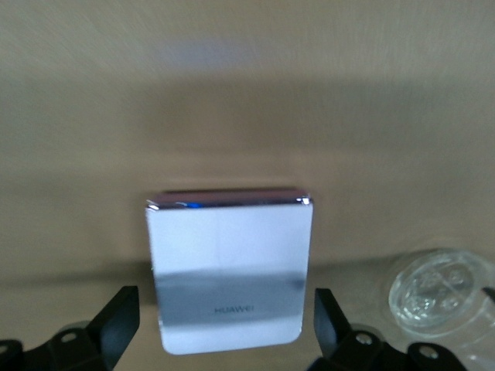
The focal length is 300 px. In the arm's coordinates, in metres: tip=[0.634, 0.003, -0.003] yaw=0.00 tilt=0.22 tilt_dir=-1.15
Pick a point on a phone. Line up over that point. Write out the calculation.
Phone: pixel (229, 267)
Spot straight below the gripper: (229, 295)
Gap right in the picture ≈ 0.000 m
Gap up in the picture ≈ 0.023 m
Picture right, in the arm's axes = (cos(yaw), sin(yaw)) = (cos(0.00), sin(0.00)) = (1.000, 0.000)
Picture up, in the arm's axes = (-sin(yaw), cos(yaw)) = (0.000, 1.000)
Move = gap right * picture right + gap up * picture up = 0.000 * (1.000, 0.000) + 0.023 * (0.000, 1.000) = (0.000, 0.023) m
Target = tip + move = (0.634, 0.003) + (0.000, 0.023) = (0.634, 0.026) m
Distance to move = sqrt(0.000^2 + 0.023^2) = 0.023 m
Already lined up (within 0.02 m)? 0.023 >= 0.02, so no
